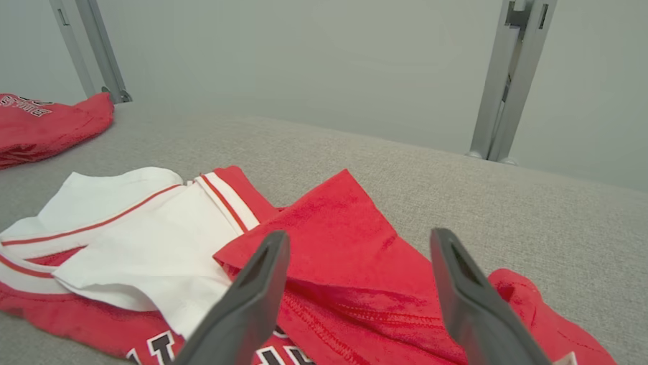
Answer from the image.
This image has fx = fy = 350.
(1) Say the depth of the spot at pixel (82, 0).
A) 46.5 centimeters
B) 200.3 centimeters
C) 416.0 centimeters
D) 96.5 centimeters
Solution: D
(2) Tell me the distance from the viewpoint to the spot at pixel (415, 14).
A) 30.3 centimeters
B) 63.0 centimeters
Solution: B
(3) Measure the straight-line distance from the spot at pixel (524, 299) to the garment at (347, 270).
A) 9.7 centimeters
B) 6.6 centimeters
Solution: A
(4) Please tell me the depth of the garment at (347, 270) as seen from the camera.
A) 21.3 centimeters
B) 10.6 centimeters
C) 42.9 centimeters
Solution: A
(5) Relative to the camera, is the spot at pixel (588, 286) nearer than the spot at pixel (524, 299)?
A) No
B) Yes
Solution: A
(6) Need the camera-distance difference: the spot at pixel (137, 47) minus the spot at pixel (515, 102).
A) 35.2 centimeters
B) 21.0 centimeters
Solution: A
